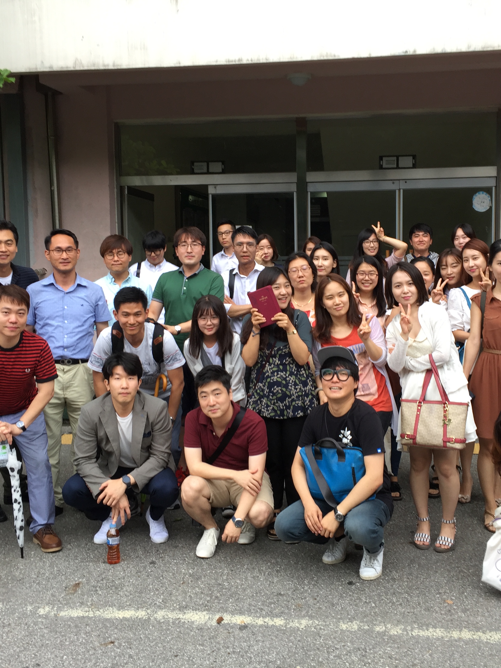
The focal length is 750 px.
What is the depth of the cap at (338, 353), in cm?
360.0
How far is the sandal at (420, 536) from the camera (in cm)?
401.3
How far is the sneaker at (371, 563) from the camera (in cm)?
368.3
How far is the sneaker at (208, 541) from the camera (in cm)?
409.4
